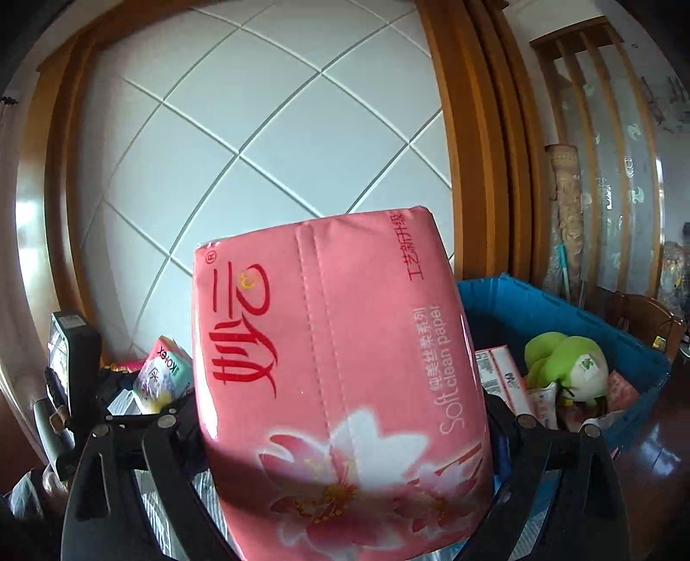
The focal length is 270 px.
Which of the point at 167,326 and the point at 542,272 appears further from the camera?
the point at 542,272

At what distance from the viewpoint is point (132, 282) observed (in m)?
0.769

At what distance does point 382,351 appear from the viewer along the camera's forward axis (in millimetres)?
76

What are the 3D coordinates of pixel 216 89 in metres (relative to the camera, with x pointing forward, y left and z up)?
(0.648, 0.452, 0.711)

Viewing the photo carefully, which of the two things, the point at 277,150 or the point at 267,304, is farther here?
the point at 277,150

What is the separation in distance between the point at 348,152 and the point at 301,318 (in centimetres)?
87.7

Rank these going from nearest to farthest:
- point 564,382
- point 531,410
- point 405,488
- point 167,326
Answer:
point 405,488
point 531,410
point 564,382
point 167,326

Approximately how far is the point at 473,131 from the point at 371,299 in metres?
1.001

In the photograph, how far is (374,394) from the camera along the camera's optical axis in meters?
0.071

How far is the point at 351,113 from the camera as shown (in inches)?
30.38

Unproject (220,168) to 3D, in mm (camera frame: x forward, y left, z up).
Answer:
(743, 413, 412)

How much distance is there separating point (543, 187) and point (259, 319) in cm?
123.3

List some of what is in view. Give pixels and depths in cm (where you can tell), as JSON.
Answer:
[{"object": "green plush toy", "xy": [569, 367]}, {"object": "pink soft tissue pack", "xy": [337, 371], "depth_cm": 7.4}, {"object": "Kotex pad pack", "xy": [164, 375], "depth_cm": 19.9}]

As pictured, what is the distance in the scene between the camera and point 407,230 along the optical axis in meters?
0.089

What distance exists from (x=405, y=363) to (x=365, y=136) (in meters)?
0.922

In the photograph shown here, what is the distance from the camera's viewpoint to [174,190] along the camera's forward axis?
0.726 metres

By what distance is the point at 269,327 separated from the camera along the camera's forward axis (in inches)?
3.11

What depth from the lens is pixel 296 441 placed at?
0.068 m
